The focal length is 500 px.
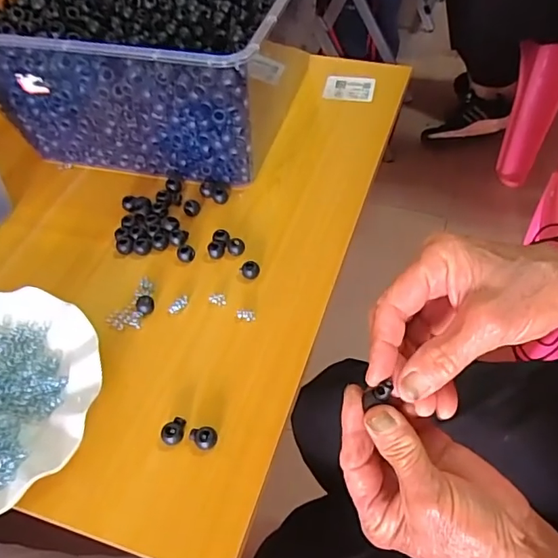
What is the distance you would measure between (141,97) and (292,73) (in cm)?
24.3

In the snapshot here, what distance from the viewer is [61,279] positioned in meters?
0.465

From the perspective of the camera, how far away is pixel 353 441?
27.9 cm

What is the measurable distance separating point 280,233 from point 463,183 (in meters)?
0.868

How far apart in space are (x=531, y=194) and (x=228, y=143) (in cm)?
90.5

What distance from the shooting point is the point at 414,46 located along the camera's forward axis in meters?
1.659

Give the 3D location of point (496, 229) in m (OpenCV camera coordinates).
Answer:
(0.490, -0.109, 1.098)

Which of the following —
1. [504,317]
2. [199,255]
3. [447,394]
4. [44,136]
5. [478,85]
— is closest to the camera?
[504,317]

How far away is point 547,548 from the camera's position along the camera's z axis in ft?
0.838

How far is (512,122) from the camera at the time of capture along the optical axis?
1.085 meters

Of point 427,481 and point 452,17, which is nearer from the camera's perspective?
point 427,481

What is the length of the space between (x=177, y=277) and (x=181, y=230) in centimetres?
4.9

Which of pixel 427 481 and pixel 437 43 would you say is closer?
pixel 427 481

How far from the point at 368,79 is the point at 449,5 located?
520 millimetres

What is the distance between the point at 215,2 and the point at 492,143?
90.0 cm

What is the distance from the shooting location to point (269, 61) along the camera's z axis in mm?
618

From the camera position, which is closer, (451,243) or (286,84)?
(451,243)

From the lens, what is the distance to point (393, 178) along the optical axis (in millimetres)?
1220

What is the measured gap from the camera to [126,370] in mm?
389

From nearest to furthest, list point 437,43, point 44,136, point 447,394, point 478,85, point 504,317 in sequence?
point 504,317 → point 447,394 → point 44,136 → point 478,85 → point 437,43

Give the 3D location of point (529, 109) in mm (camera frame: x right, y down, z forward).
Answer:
(540, -364, 1064)

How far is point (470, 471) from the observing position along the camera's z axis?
11.38 inches

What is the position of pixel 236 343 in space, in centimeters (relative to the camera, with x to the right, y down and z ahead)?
(-3.3, 5.2, 39.7)
